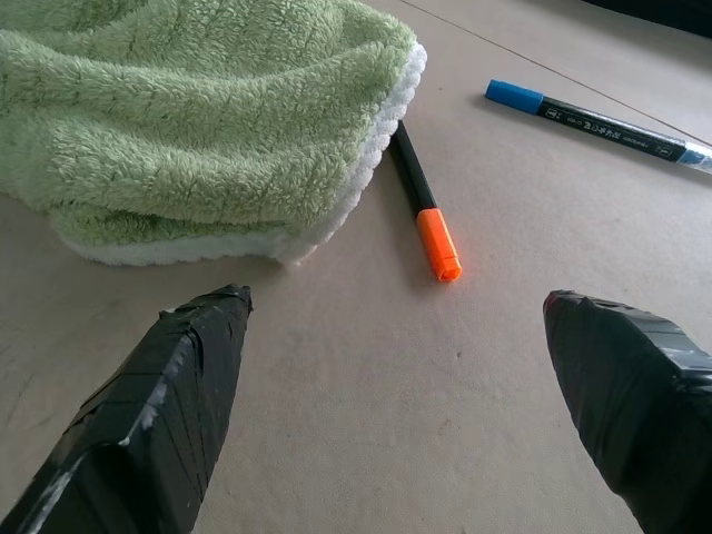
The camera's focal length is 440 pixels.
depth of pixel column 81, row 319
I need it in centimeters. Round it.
14 centimeters or so.
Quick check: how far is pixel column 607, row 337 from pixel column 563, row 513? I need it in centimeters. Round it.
Somewhere around 8 centimeters.
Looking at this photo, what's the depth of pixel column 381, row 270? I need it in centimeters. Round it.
It's 17 centimeters away.
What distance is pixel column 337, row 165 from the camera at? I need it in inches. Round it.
Pixel column 337, row 165 sits about 6 inches away.
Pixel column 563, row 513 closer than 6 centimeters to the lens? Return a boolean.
False
